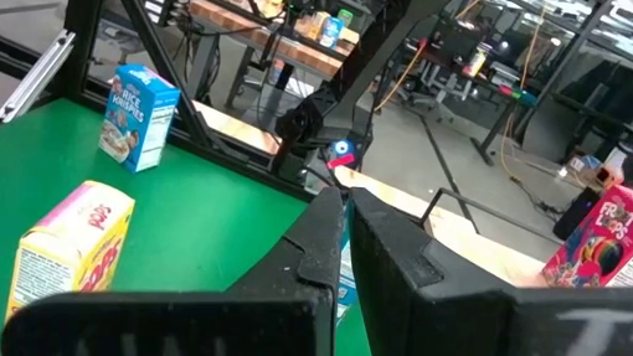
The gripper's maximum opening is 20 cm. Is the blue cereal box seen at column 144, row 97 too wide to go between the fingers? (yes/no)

no

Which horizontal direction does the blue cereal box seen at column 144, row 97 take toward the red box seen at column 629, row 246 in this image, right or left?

right

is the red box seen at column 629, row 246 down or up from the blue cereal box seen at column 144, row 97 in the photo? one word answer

down

